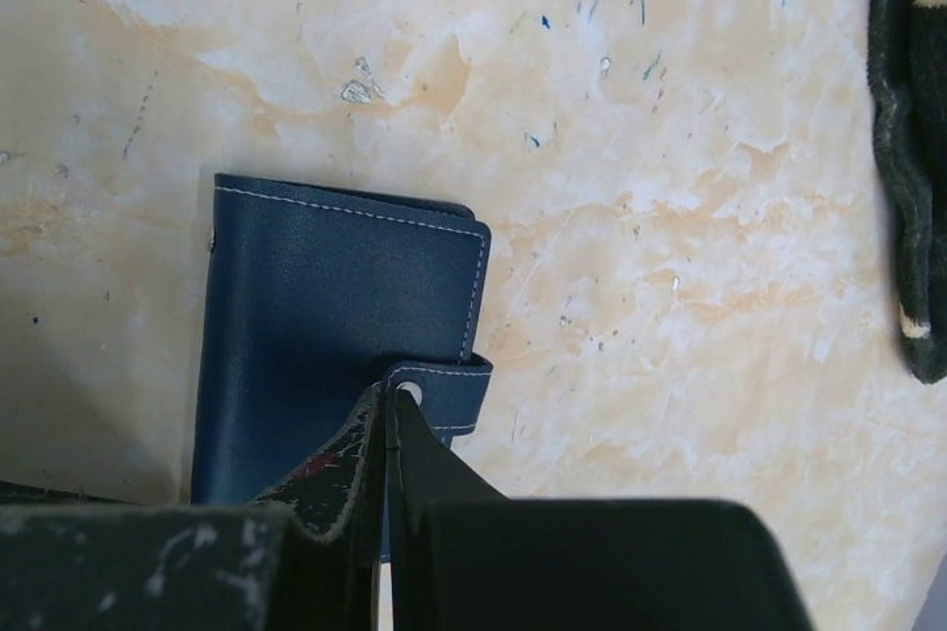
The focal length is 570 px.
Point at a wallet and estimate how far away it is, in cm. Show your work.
Pixel: (347, 279)
Endpoints: (203, 338), (488, 362)
Size in pixels = sqrt((488 - 203)^2 + (362 - 338)^2) = 286 px
Actual size: about 8.0 cm
Depth = focal length * actual size / size in pixels = 570 * 8.0 / 286 = 15.9 cm
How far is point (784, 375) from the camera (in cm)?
25.4
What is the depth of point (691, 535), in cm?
3.3
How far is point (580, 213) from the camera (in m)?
0.19
